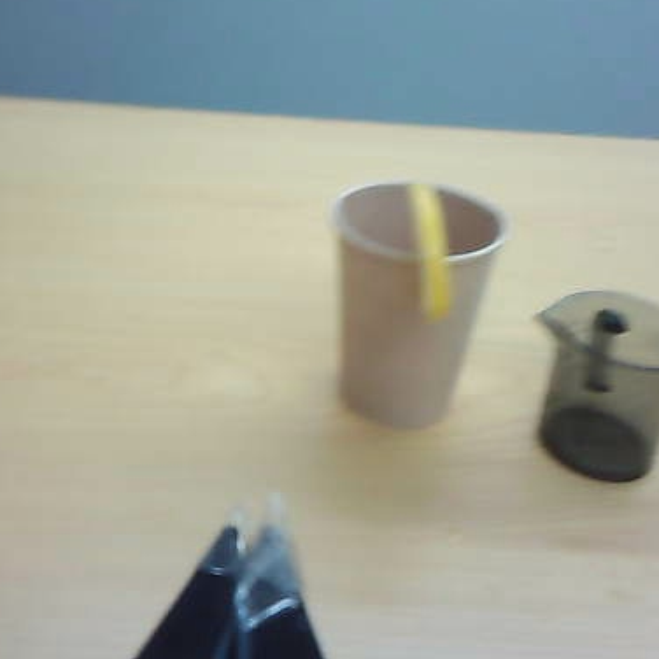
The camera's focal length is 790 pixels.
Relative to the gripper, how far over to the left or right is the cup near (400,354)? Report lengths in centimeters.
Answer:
right 3.9 cm
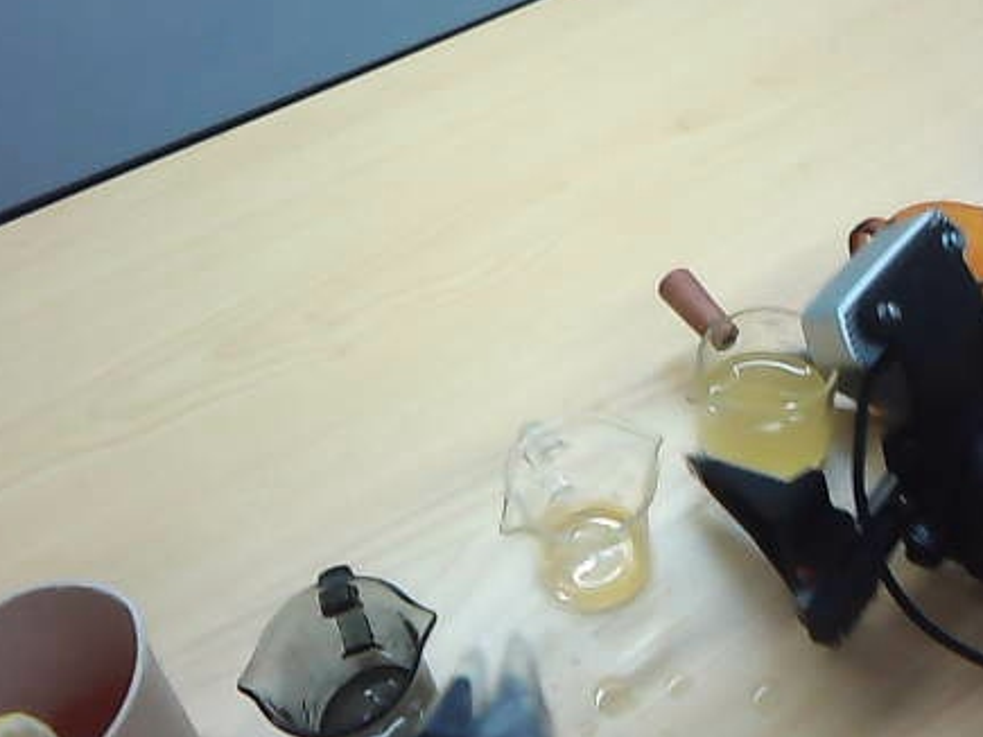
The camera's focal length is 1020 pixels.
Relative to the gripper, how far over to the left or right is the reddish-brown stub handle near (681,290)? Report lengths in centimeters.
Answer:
right 5.3 cm
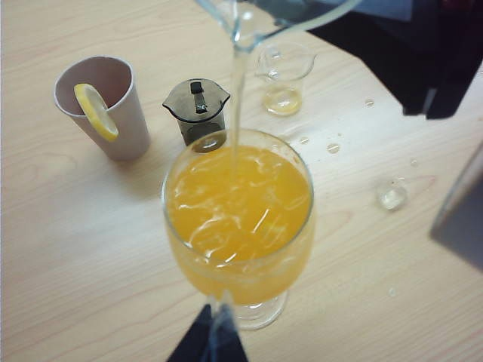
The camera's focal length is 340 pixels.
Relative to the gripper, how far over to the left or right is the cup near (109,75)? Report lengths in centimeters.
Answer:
left 13.4 cm
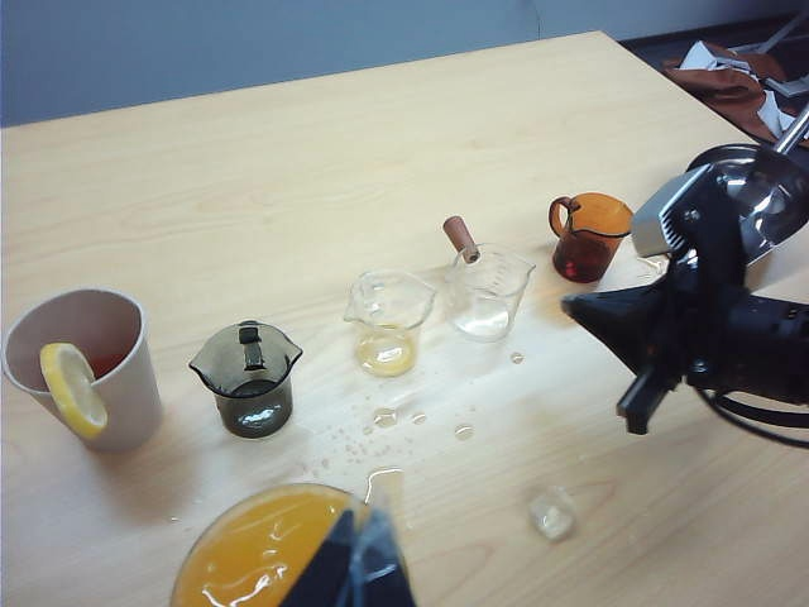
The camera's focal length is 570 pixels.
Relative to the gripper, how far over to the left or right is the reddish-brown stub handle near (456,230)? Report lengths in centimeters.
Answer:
right 4.1 cm
